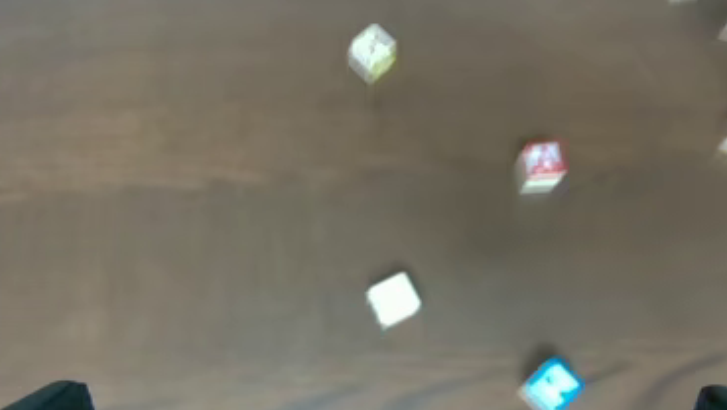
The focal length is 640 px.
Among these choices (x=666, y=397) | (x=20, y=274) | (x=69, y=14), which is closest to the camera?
(x=666, y=397)

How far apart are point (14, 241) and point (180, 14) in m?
0.27

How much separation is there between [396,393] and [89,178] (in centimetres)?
33.2

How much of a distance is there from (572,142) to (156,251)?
383 millimetres

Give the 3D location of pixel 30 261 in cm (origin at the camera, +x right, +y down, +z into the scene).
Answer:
(-28.6, 4.8, 55.9)

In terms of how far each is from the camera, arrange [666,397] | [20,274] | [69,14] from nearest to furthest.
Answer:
[666,397] → [20,274] → [69,14]

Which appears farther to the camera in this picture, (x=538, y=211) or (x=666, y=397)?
(x=538, y=211)

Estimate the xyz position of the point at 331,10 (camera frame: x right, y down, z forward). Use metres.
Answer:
(-0.031, -0.195, 0.640)

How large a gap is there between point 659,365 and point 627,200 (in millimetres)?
143

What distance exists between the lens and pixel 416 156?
0.58 metres

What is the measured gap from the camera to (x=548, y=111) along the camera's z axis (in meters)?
0.59

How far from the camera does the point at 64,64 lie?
0.63m

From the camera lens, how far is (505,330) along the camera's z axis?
1.721 ft

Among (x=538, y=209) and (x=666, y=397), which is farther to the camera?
(x=538, y=209)

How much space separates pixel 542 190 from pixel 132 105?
1.274ft

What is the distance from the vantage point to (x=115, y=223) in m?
0.57

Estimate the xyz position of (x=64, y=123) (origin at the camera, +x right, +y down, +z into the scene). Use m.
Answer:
(-0.280, -0.077, 0.606)

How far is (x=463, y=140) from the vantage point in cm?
58.5

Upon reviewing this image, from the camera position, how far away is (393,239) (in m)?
0.56

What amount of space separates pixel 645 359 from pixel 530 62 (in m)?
0.29

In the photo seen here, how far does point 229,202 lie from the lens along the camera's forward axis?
0.57 meters

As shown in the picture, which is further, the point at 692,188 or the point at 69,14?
the point at 69,14

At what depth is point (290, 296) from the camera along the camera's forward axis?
0.54 metres
